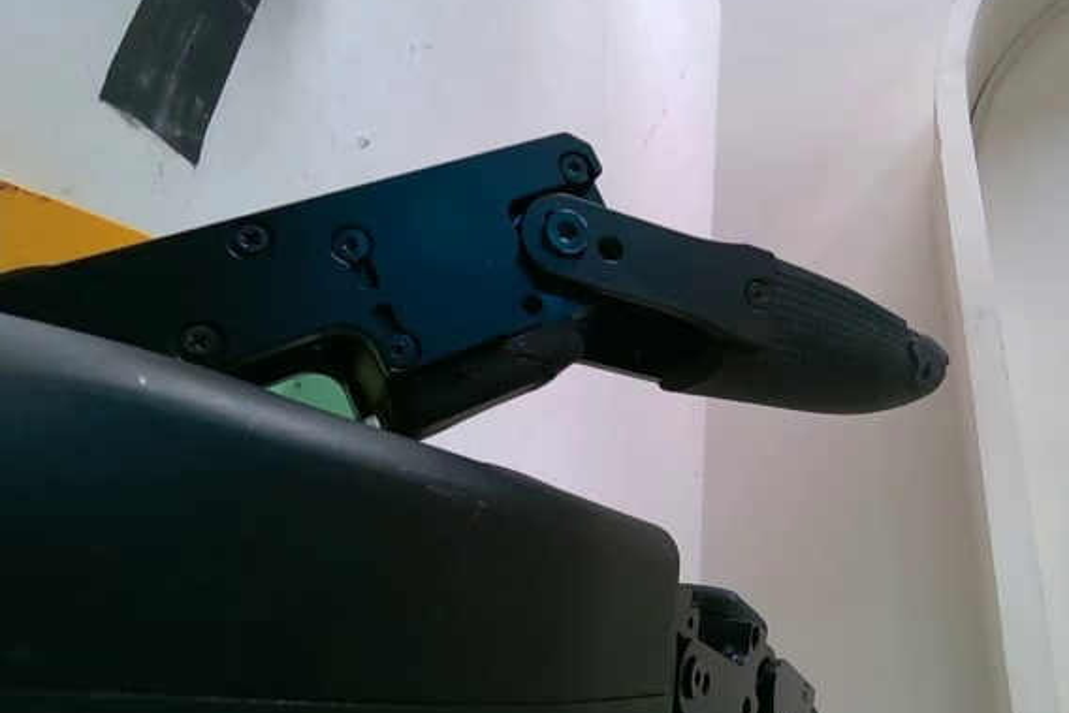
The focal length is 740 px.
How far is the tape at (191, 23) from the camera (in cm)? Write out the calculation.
True size ≈ 2.9 cm
Edge pixels: (140, 4), (240, 44)
Size in the image = √((240 − 140)² + (44 − 4)²) = 108 px
Depth = focal length × true size ÷ size in the image = 740 × 2.9 ÷ 108 = 19.9 cm
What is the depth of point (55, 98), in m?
0.171
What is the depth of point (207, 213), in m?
0.208
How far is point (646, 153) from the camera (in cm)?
61.5
